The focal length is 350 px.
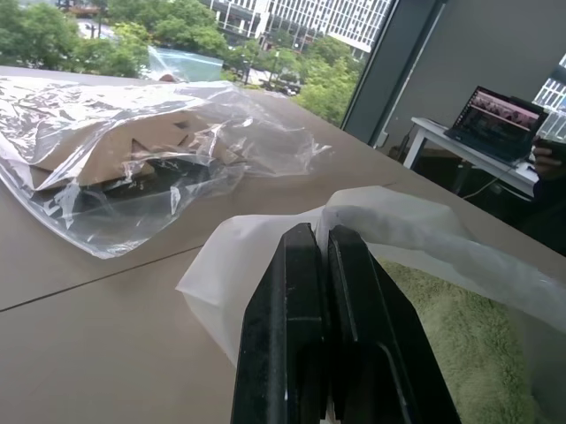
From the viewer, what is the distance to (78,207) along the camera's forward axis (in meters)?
0.24

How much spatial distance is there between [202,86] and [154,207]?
267 mm

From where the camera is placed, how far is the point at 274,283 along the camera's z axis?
0.07 meters

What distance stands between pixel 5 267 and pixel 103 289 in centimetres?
5.3

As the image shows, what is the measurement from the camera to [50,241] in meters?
0.22

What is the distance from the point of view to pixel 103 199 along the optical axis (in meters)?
0.25

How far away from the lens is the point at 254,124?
428mm

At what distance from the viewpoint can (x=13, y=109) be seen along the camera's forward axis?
28.0 cm

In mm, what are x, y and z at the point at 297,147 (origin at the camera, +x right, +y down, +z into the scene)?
(17, -84, 451)

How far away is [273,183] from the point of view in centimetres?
38.9

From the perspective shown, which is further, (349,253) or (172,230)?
(172,230)

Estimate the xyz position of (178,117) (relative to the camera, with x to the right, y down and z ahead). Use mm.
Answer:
(-108, -97, 352)

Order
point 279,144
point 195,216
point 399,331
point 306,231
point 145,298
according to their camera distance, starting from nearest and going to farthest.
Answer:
1. point 399,331
2. point 306,231
3. point 145,298
4. point 195,216
5. point 279,144

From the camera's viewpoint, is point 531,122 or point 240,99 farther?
point 531,122

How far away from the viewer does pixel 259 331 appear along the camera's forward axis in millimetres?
62

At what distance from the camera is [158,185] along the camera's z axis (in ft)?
0.93

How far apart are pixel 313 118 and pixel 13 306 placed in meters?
0.61

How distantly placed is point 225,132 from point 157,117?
0.08 metres

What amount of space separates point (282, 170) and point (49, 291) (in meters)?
0.27

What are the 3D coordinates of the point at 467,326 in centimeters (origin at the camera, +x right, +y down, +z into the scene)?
(5.6, 3.5, 10.7)

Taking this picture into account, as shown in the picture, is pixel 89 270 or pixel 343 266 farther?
pixel 89 270

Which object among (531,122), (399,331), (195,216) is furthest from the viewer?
(531,122)

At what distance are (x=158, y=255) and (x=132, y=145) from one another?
105mm
